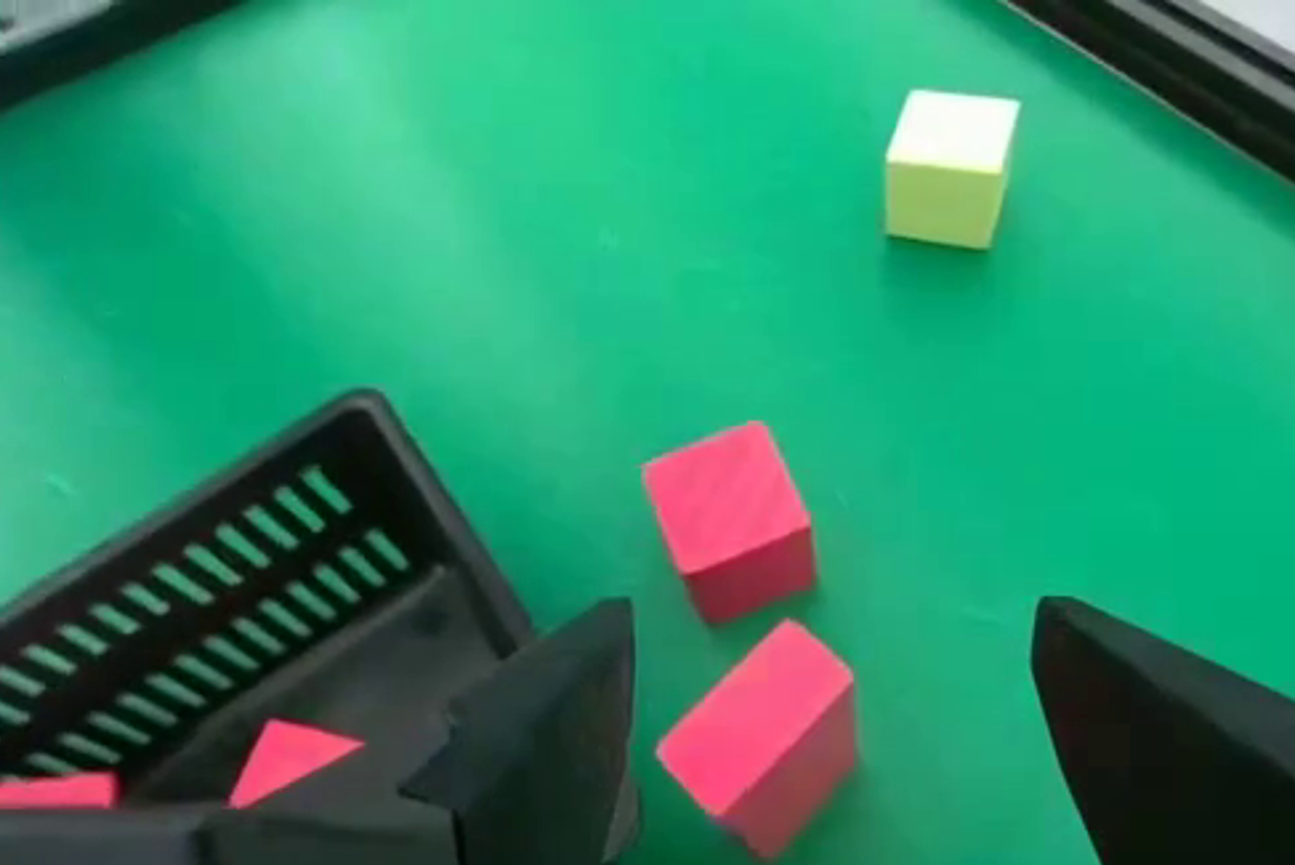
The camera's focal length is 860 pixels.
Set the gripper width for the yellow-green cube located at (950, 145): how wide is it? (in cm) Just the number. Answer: 3.2
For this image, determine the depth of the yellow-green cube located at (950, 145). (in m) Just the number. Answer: 0.226
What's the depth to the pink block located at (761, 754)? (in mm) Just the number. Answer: 128
